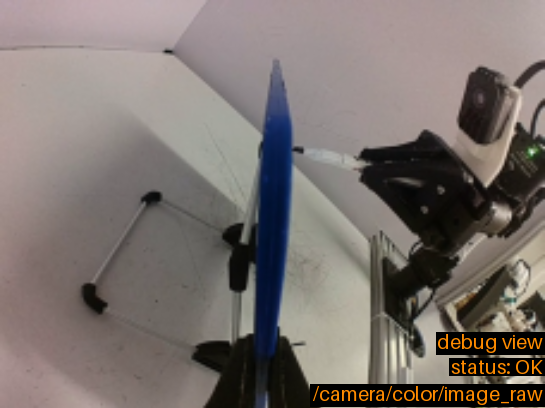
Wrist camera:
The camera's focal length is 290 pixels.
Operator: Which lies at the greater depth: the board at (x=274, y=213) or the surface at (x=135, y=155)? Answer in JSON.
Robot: {"estimate": "surface at (x=135, y=155)"}
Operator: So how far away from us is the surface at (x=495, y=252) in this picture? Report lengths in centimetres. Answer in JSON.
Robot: {"estimate_cm": 61.4}
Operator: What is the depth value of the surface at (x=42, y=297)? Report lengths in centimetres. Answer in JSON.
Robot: {"estimate_cm": 16.2}
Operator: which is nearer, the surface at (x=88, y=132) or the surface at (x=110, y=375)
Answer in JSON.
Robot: {"estimate": "surface at (x=110, y=375)"}
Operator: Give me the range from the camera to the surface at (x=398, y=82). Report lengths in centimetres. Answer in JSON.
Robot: {"estimate_cm": 57.4}
